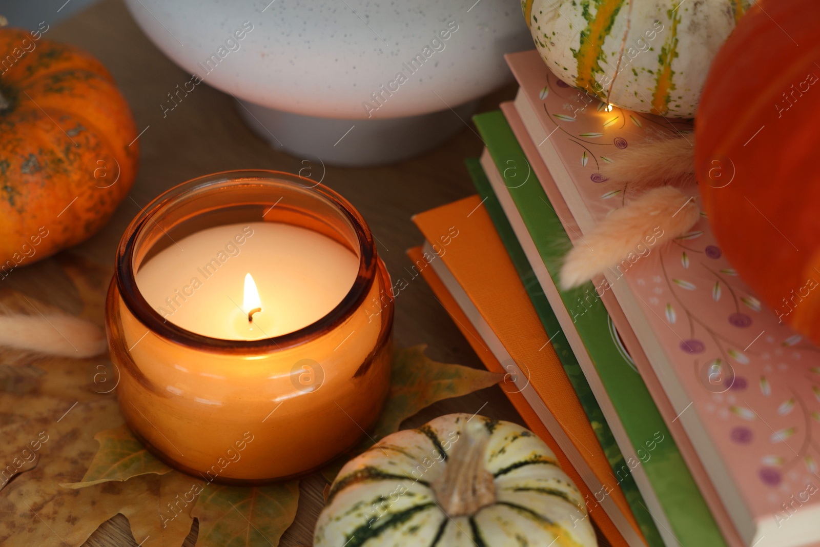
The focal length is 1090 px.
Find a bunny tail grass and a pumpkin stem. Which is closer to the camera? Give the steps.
Bunny tail grass: pixel (630, 234), depth ≈ 34.2 cm
Pumpkin stem: pixel (466, 475), depth ≈ 30.6 cm
Comparison: 30.6 < 34.2
Answer: pumpkin stem
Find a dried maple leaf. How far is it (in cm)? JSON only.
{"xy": [119, 459], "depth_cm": 35.8}
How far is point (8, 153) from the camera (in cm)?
40.4
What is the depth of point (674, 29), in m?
0.354
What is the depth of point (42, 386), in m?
0.383
